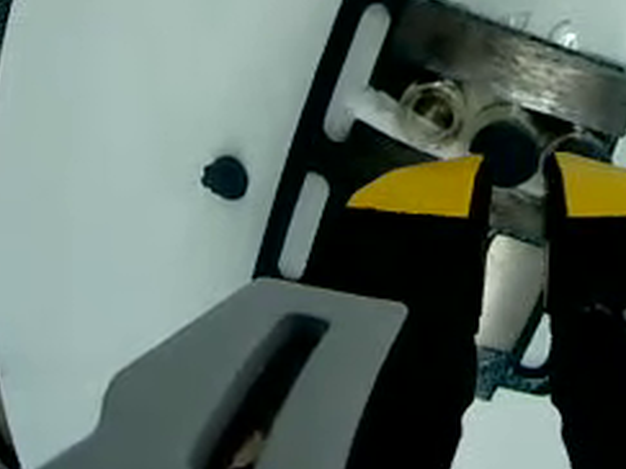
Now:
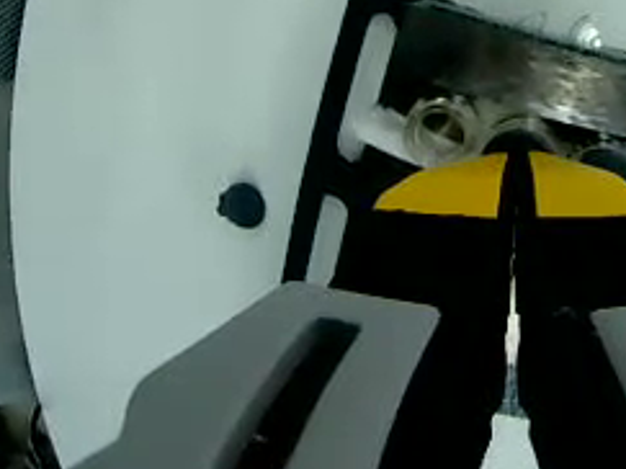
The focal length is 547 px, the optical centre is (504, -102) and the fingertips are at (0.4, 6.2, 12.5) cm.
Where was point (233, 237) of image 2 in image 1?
[215, 208]
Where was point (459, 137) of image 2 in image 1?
[448, 121]
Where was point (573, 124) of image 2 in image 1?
[552, 115]
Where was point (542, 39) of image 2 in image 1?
[528, 36]
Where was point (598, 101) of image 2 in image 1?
[576, 96]
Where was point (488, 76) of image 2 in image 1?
[477, 65]
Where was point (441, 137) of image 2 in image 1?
[429, 121]
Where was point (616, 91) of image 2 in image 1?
[593, 88]
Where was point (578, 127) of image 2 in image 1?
[556, 118]
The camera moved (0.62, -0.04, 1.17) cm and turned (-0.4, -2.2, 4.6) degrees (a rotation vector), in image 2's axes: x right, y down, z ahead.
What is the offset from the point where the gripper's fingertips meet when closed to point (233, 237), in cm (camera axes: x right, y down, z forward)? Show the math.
Match in image 1: (215, 208)
Lens distortion: too large to triangulate
Estimated depth ≈ 17.6 cm
Right of the camera ≈ -11.4 cm
Down from the camera ≈ 14.2 cm
From the fingertips = (right, down, depth) − fingertips = (-11.4, 14.2, 17.6) − (0.4, 6.2, 12.5) = (-11.8, 8.0, 5.1) cm
Between the fingers? no
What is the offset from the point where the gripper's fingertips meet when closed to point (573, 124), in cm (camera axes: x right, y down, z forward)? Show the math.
Match in image 1: (552, 115)
Lens distortion: large, but it mostly cancels out here
With the camera's turn undone = (552, 115) rotated by (0.4, 2.2, -4.6) degrees = (590, 106)
Shift in y = 106 − 124 = -18 px
Pixels from centre = 106 − (-102) = 208 px
Depth = (focal length × move down − pixels from centre × move ahead) ÷ shift = (547 × (-0.04) − 208 × 1.17) ÷ (-18) = (-21.88 − 243.36) ÷ (-18) = -265.24 ÷ (-18) = 14.7 cm
Right of the camera ≈ 2.0 cm
Down from the camera ≈ 6.5 cm
From the fingertips = (right, down, depth) − fingertips = (2.0, 6.5, 14.7) − (0.4, 6.2, 12.5) = (1.6, 0.3, 2.2) cm
Between the fingers? no
